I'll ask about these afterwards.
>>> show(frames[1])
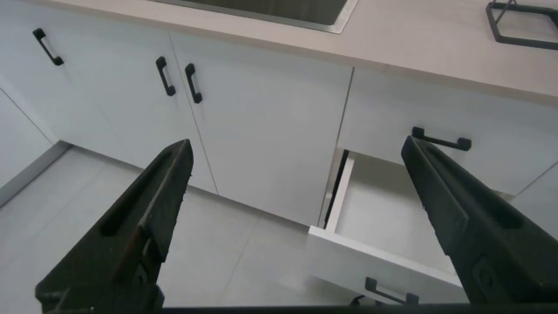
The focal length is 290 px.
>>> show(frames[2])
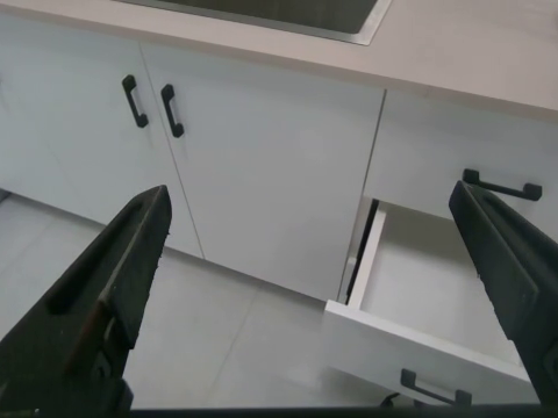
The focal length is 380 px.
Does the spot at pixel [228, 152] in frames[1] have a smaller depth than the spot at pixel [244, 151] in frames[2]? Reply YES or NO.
NO
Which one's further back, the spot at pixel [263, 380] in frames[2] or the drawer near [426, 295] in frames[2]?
spot at pixel [263, 380] in frames[2]
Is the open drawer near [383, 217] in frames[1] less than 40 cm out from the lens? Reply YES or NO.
NO
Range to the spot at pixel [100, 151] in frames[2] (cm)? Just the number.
84.1
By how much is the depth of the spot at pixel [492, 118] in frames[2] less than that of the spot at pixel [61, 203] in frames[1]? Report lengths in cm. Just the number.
66.7
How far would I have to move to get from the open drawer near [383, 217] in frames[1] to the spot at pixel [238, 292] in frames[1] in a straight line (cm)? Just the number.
53.3
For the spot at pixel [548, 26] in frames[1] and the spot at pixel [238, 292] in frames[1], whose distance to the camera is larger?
spot at pixel [238, 292] in frames[1]
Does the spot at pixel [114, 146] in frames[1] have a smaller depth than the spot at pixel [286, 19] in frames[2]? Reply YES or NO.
NO
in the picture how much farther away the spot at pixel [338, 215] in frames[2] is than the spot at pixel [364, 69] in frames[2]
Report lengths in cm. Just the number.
21.6
